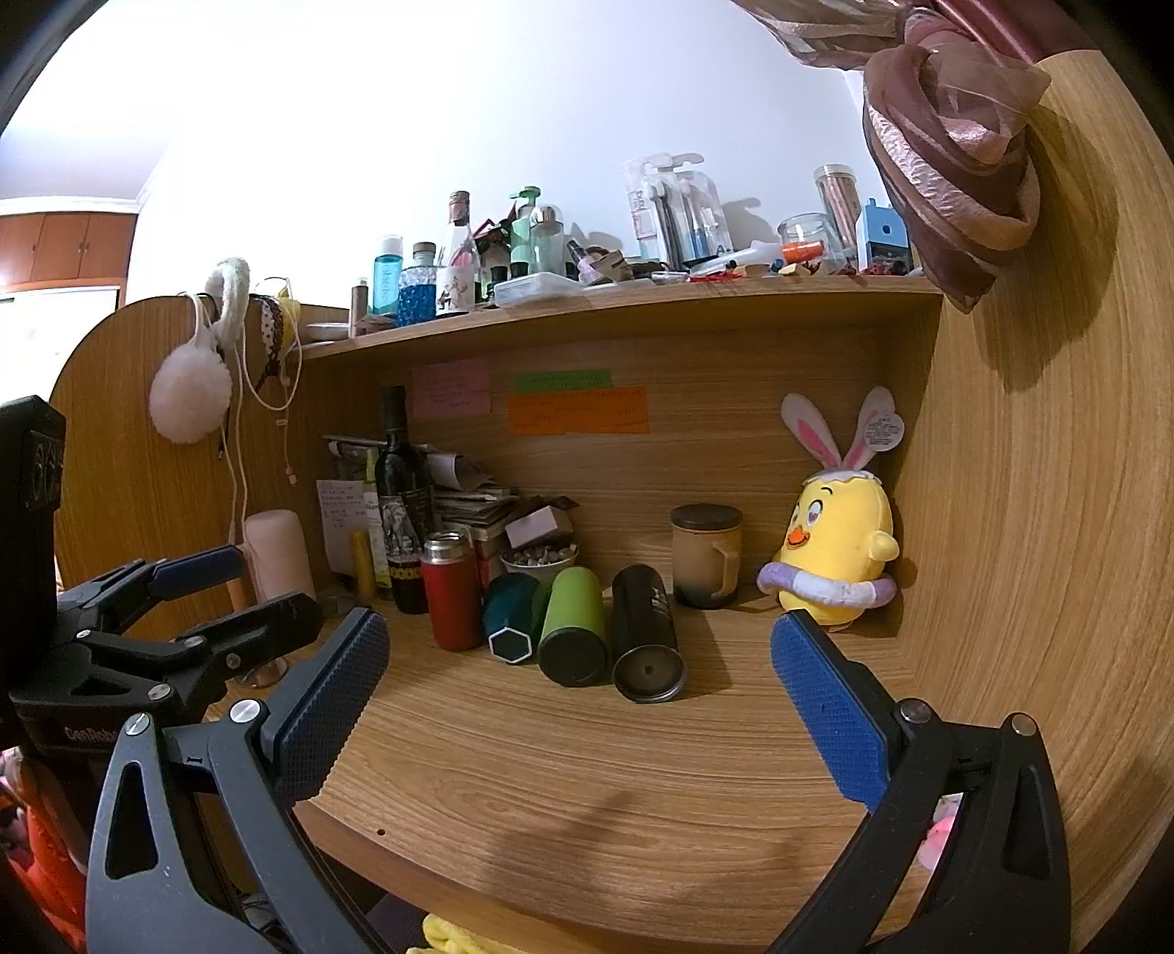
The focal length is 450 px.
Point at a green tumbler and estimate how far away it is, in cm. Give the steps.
Location: (572, 650)
Edges: (543, 626), (604, 626)
Size in pixels = 604 - 543 = 61 px
Real size: about 5.7 cm
Depth = focal length * real size / size in pixels = 450 * 5.7 / 61 = 42.0 cm
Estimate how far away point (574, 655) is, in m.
0.39
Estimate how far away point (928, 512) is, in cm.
34.1
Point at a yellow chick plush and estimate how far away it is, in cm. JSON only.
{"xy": [833, 555], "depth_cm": 40.7}
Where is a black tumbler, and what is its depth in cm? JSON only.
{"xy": [650, 667], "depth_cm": 36.8}
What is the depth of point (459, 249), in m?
0.46
